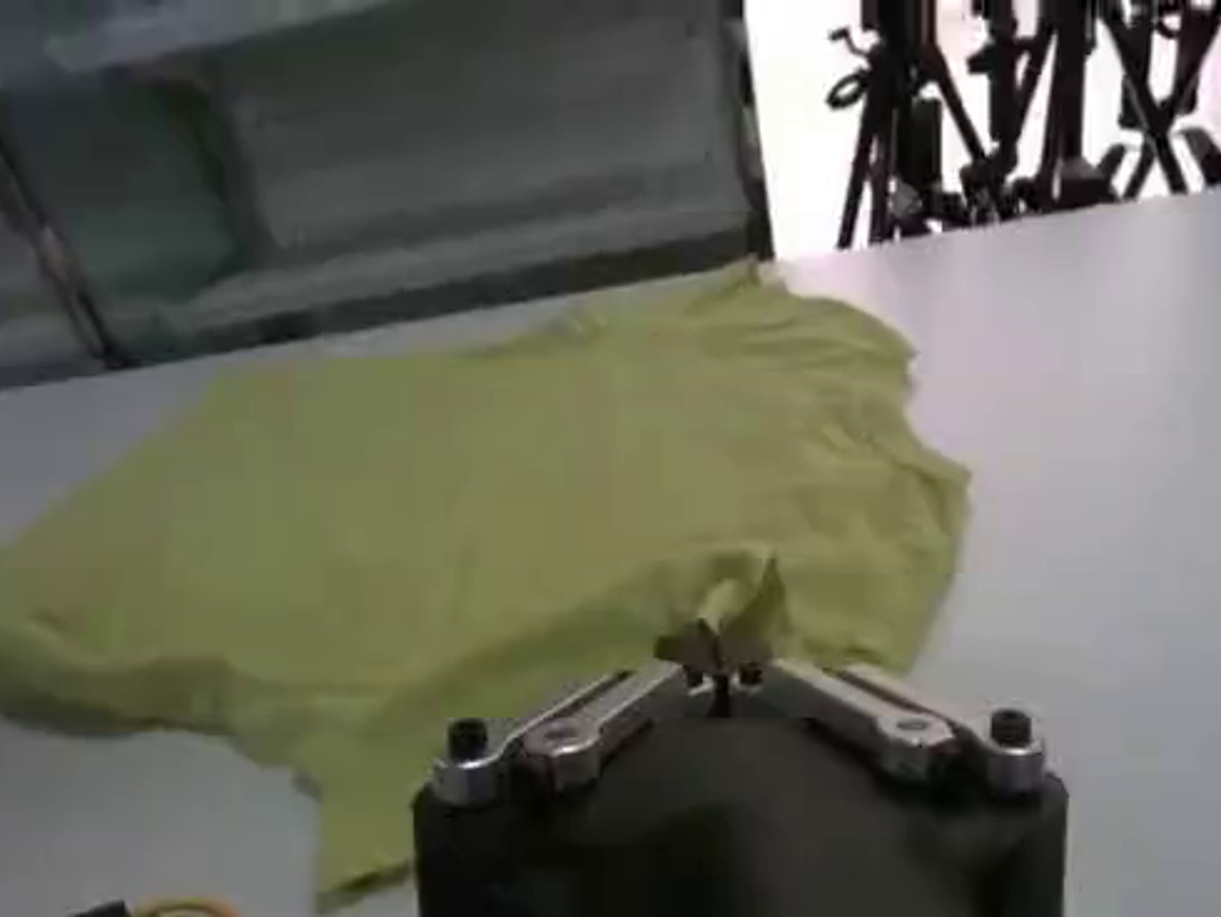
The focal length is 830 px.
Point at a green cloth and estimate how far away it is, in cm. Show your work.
Pixel: (409, 539)
Opposite edges: (89, 716), (906, 378)
Size in pixels = sqrt((906 - 89)^2 + (716 - 378)^2) = 884 px
Actual size: about 39.2 cm
Depth = focal length * actual size / size in pixels = 830 * 39.2 / 884 = 36.8 cm
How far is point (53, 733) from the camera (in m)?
0.31
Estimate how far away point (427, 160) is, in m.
1.46
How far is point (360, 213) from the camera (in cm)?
150.4
